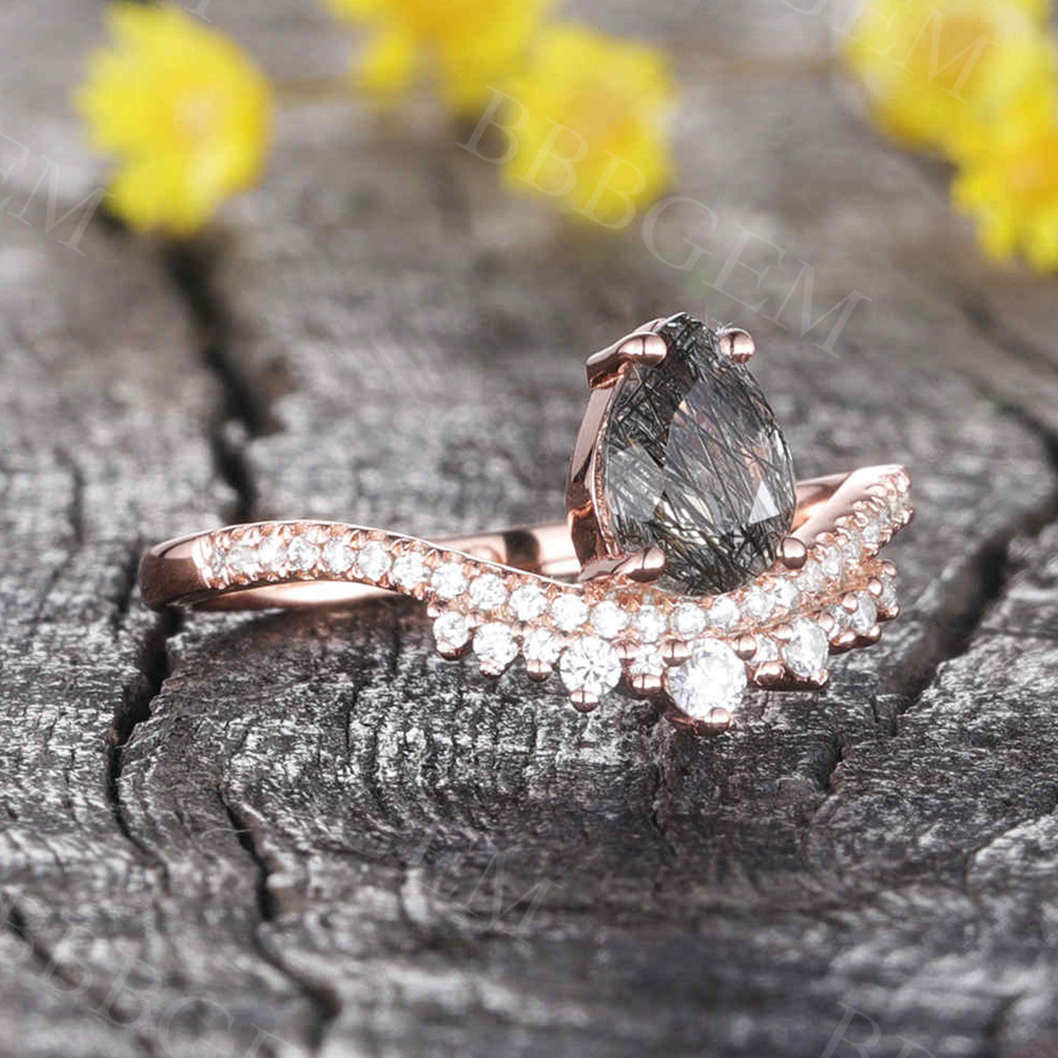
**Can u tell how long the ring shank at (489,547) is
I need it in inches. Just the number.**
0.8

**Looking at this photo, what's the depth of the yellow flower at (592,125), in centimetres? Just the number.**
9.3

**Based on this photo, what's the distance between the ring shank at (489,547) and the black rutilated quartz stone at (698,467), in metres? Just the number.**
0.010

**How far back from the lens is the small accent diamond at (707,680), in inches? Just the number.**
2.3

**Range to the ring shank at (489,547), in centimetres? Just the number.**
6.8

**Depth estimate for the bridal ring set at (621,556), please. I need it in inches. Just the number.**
2.4

